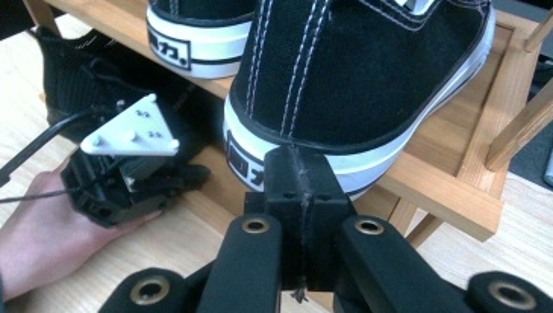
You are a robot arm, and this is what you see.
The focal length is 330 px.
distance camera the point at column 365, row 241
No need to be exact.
0.07 m or so.
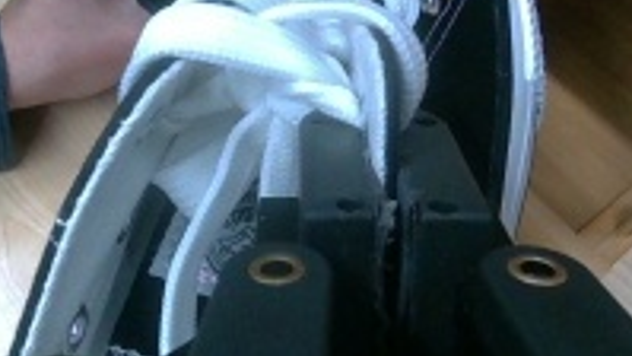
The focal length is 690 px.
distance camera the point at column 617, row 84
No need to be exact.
0.36 m or so.
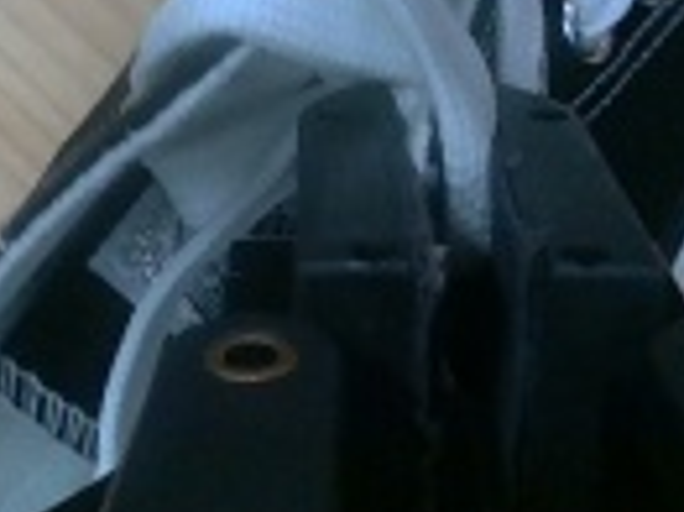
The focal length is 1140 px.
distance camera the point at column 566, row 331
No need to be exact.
0.08 m or so.
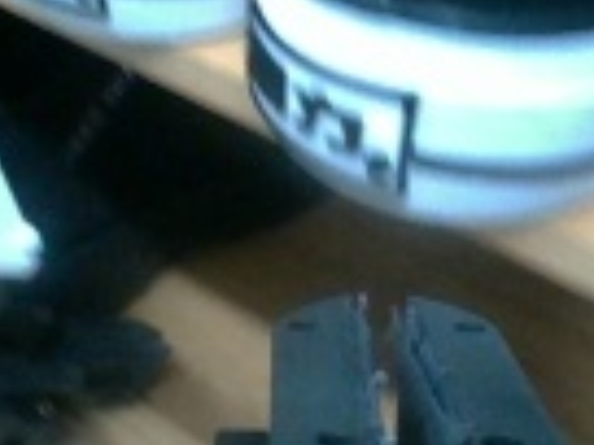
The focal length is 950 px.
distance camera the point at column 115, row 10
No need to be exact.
0.16 m or so.
